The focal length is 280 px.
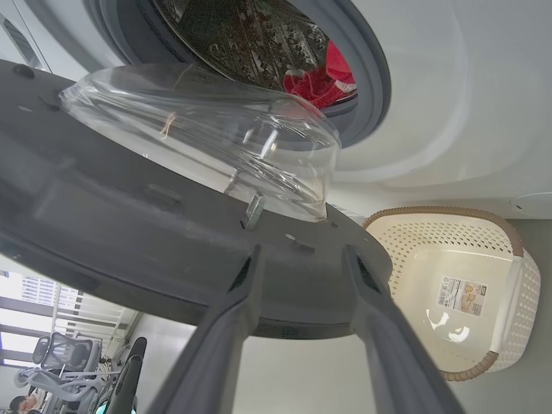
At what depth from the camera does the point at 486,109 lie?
209 millimetres

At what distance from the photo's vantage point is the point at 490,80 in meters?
0.18

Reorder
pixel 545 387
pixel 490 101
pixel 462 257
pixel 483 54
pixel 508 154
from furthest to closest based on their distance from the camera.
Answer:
pixel 462 257 → pixel 545 387 → pixel 508 154 → pixel 490 101 → pixel 483 54

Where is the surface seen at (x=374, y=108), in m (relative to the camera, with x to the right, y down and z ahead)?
(0.106, -0.105, 0.295)

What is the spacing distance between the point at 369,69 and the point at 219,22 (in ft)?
1.21

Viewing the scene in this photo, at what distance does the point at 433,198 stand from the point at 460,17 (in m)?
0.33

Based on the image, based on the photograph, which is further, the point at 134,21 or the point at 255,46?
the point at 255,46

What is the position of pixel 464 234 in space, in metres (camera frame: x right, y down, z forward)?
(0.315, 0.046, 0.446)

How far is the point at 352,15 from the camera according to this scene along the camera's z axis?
19.7cm

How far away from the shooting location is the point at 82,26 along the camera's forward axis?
321 millimetres

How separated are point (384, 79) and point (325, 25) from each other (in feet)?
0.25

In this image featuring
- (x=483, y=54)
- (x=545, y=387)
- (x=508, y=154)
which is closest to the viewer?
(x=483, y=54)

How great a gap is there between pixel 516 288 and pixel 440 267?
23.4 centimetres

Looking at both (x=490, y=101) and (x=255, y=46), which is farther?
(x=255, y=46)

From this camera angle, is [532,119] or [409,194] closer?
[532,119]

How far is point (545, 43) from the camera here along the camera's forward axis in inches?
5.58

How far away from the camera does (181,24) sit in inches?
16.51

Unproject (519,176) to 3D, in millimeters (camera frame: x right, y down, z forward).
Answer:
(266, -33, 284)

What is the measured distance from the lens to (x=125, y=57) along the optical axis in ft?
1.17

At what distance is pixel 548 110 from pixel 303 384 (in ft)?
2.46

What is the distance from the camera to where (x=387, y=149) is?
36.9 centimetres

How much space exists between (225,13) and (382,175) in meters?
0.40

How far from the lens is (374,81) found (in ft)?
0.83
